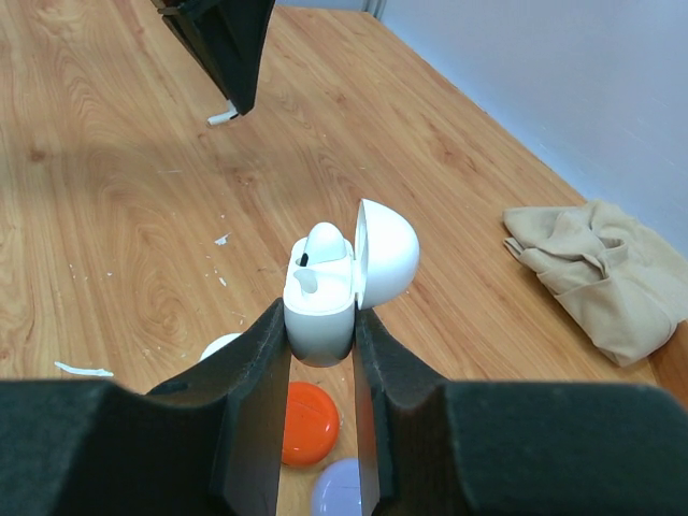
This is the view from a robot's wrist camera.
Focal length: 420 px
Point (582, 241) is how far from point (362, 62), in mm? 429 mm
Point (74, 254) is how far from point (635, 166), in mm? 625 mm
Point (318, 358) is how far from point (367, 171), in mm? 367 mm
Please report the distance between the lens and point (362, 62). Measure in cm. 65.3 cm
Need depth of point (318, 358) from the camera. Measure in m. 0.119 m
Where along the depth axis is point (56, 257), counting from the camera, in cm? 29.3 cm
